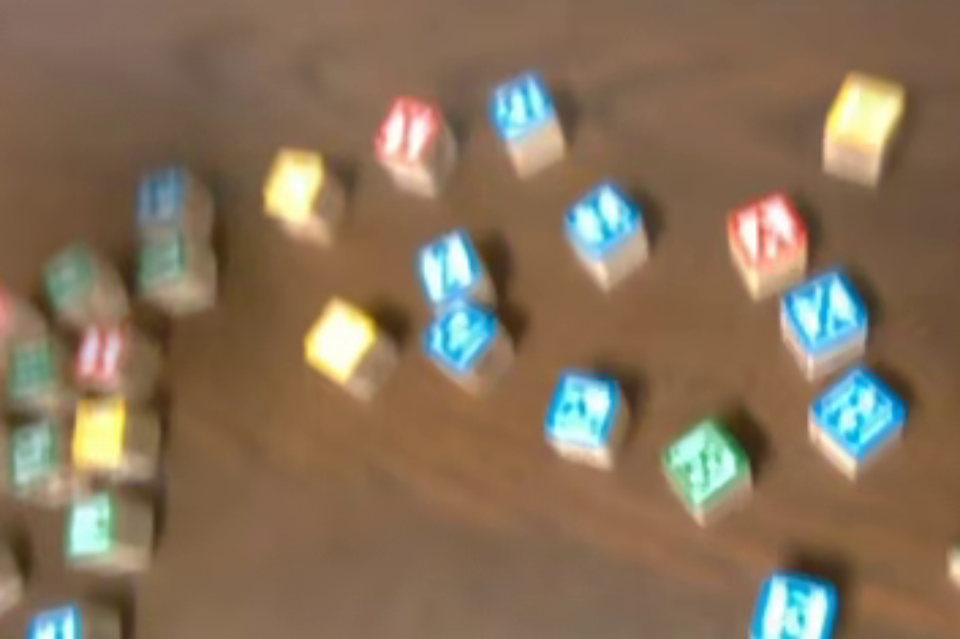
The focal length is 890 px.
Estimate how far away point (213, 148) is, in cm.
55.4
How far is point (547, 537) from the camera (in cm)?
43.0
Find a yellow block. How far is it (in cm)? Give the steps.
Position in the image: (866, 110)
Edge pixels: (857, 145), (875, 79)
Apparent size = √((875 − 857)² + (145 − 79)²) = 68 px
Physical size ≈ 3.5 cm
Depth = focal length × physical size ÷ apparent size = 890 × 3.5 ÷ 68 = 45.8 cm
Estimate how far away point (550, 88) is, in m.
0.508
